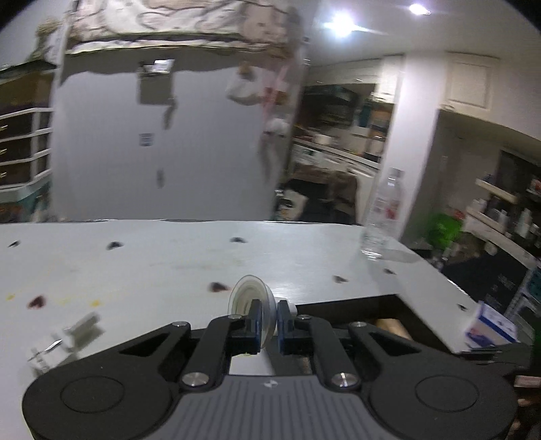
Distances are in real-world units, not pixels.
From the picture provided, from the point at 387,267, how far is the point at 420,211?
1458mm

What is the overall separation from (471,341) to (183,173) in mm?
1165

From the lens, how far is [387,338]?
3.19 inches

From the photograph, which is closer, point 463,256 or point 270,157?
point 270,157

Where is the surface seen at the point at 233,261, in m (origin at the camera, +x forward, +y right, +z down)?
(0.458, -0.066, 0.026)

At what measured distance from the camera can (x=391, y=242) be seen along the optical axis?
28.31 inches

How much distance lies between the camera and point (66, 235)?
39.8 cm

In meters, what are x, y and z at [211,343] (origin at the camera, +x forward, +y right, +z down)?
(0.080, -0.020, 0.033)

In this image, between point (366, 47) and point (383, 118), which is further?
point (383, 118)

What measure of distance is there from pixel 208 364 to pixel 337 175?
130.4 centimetres

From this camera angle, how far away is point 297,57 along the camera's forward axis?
93.9cm

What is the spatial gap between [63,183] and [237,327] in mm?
1204

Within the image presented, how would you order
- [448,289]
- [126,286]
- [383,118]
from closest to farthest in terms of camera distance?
[126,286], [448,289], [383,118]

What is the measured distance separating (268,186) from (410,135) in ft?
4.077

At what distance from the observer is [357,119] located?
8.691 ft

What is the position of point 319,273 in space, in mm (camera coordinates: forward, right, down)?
(480, 94, 51)

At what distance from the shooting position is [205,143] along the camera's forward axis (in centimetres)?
102.4

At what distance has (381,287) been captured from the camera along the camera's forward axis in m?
0.475

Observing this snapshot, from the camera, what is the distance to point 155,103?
0.850 metres

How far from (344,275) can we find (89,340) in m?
0.452

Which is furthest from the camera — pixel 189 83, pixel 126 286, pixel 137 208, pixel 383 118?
pixel 383 118

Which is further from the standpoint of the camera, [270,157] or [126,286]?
[270,157]

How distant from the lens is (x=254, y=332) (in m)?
0.099
